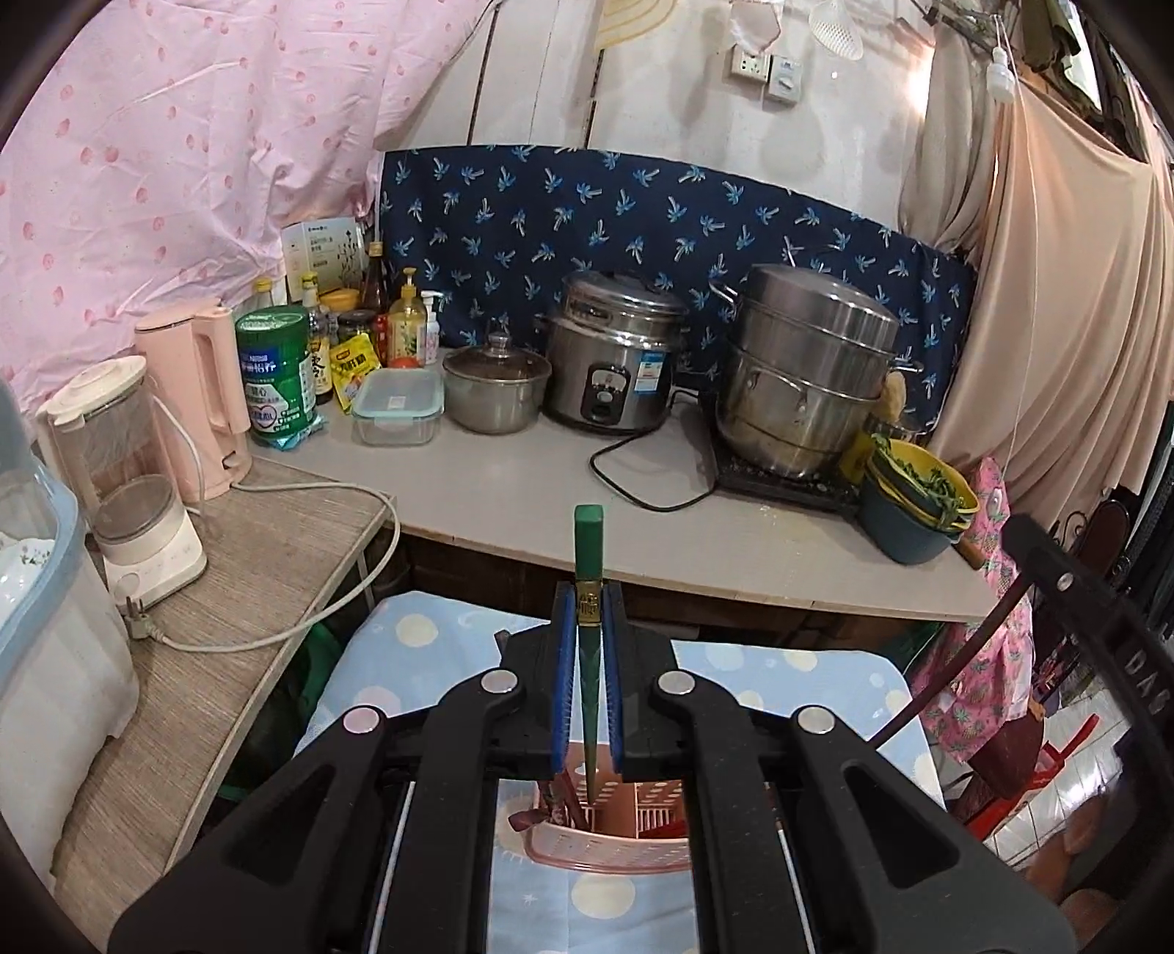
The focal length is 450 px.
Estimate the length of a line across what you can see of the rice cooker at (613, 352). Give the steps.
Real span ~ 22.1 cm
Endpoints: (548, 344), (675, 360)
Span in pixels = sqrt((675 - 548)**2 + (360 - 344)**2) = 128 px
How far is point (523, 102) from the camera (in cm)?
78.5
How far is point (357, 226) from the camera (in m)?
0.85
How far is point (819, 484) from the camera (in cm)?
70.7
